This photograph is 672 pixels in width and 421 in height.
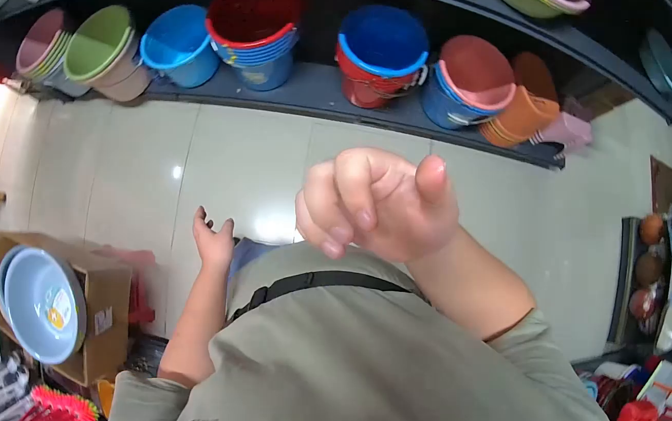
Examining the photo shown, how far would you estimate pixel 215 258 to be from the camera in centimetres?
50.6

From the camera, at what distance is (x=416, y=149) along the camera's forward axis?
1.615 meters

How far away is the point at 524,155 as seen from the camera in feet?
5.313

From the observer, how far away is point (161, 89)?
4.538ft

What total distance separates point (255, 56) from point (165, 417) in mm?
1114

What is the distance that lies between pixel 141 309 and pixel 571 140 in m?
2.419

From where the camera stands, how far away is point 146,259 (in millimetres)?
1284

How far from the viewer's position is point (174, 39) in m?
1.127

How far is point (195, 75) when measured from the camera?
53.39 inches

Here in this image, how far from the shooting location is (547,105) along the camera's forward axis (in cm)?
118.7

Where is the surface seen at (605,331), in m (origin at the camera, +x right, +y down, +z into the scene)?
(2.049, 0.935, 1.629)

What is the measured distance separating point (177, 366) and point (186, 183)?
1.290 m

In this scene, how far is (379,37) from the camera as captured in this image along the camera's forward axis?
3.957 ft

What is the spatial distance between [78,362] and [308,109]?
1.409 m

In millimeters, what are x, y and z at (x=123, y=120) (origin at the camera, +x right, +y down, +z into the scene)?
(-1150, -480, 1380)

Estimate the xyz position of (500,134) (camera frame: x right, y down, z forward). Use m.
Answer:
(0.830, -0.383, 1.415)
